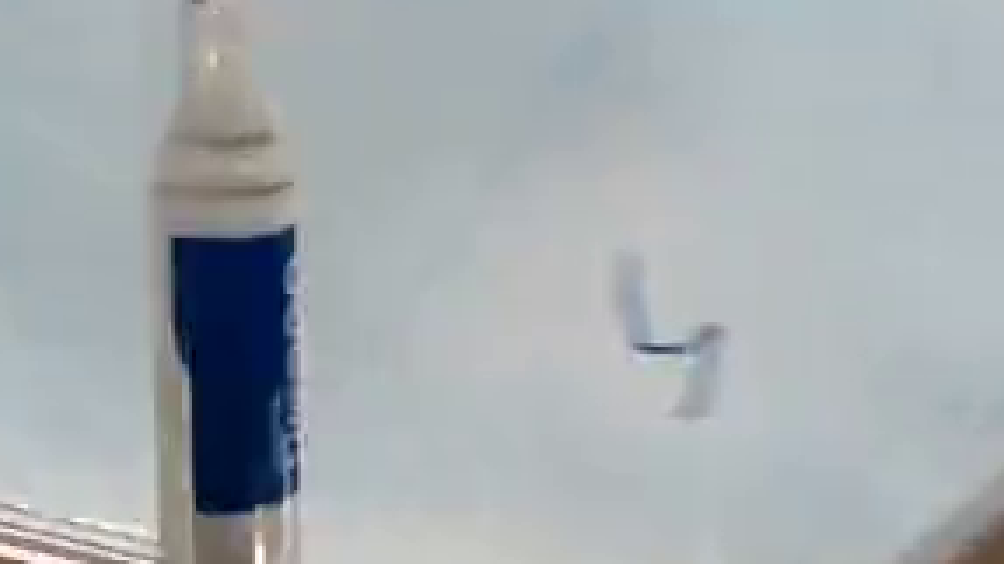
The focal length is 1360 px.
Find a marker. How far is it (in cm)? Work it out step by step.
Location: (225, 408)
Edge pixels: (159, 504), (295, 504)
Span in pixels = 295 − 159 = 136 px
True span ≈ 1.3 cm
Distance from the camera = focal length × true span ÷ span in pixels = 1360 × 1.3 ÷ 136 = 13.0 cm
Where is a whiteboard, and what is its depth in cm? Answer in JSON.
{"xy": [669, 40], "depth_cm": 33.1}
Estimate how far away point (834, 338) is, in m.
0.41
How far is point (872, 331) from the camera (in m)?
0.42
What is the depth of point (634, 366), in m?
0.41
